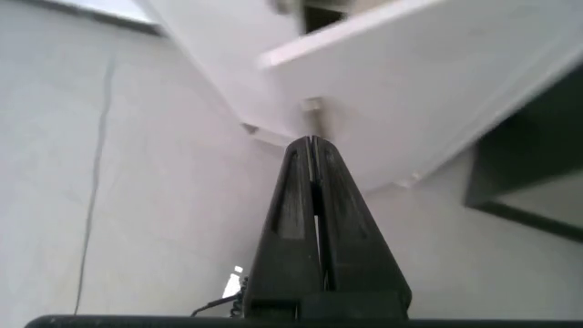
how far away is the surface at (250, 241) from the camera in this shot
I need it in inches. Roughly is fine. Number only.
38
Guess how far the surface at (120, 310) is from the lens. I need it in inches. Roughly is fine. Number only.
38
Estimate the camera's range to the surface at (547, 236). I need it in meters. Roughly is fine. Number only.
0.88
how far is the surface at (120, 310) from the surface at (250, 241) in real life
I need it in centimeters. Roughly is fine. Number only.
48
